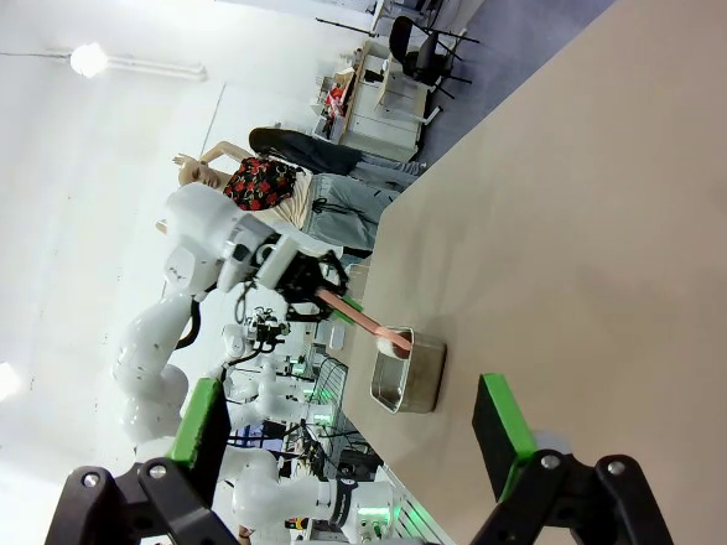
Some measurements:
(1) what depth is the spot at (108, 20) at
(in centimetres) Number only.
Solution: 326.8
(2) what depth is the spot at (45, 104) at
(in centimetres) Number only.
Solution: 362.8
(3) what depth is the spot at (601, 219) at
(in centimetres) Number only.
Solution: 36.4
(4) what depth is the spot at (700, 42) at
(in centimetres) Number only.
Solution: 25.0
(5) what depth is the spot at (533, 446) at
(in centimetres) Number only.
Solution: 10.0
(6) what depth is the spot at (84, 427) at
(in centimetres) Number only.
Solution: 368.8
